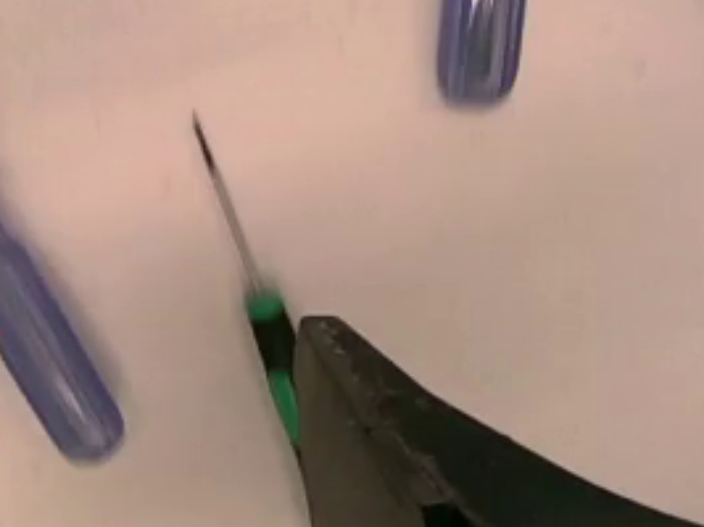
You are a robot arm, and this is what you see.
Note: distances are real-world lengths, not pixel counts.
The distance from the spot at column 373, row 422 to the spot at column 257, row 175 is 6.6 inches.
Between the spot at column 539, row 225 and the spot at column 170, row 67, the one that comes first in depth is the spot at column 170, row 67.
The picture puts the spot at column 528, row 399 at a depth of 12.3 inches.
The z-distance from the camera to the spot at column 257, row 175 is 10.5 inches.
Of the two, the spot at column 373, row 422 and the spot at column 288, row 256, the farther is the spot at column 288, row 256.
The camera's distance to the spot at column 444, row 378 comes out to 11.8 inches.
